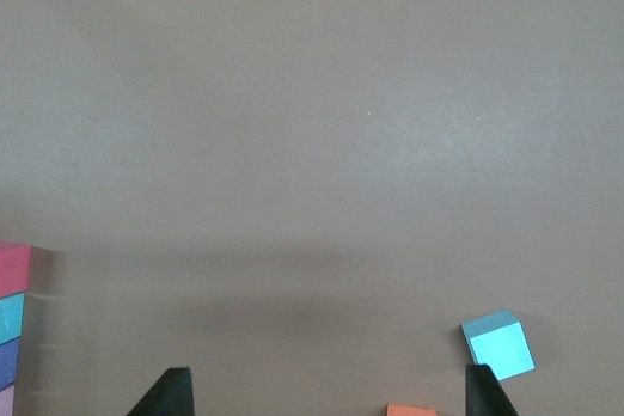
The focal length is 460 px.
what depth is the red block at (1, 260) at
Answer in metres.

0.561m.

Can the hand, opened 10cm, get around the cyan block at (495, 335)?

Yes.

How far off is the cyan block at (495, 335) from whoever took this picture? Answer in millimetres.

535mm.

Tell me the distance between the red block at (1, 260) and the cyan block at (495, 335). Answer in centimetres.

60.3cm.

